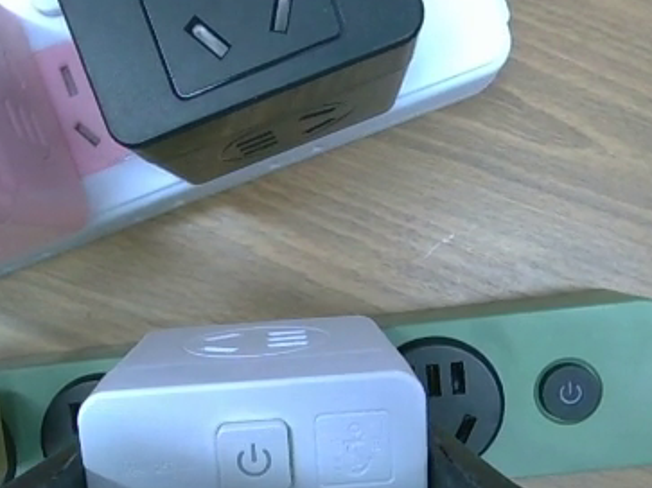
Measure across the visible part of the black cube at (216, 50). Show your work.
Real size ≈ 5.8 cm
Endpoints: (78, 50), (412, 50)
Size in the image = 412 - 78 = 334 px
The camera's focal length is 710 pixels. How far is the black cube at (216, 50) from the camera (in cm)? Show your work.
Distance = focal length × real size / size in the image = 710 × 5.8 / 334 = 12.3 cm
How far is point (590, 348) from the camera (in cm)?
18.8
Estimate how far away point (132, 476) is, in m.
0.118
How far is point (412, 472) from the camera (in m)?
0.118
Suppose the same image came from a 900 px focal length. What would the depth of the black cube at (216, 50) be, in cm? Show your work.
Distance = focal length × real size / size in the image = 900 × 5.8 / 334 = 15.6 cm
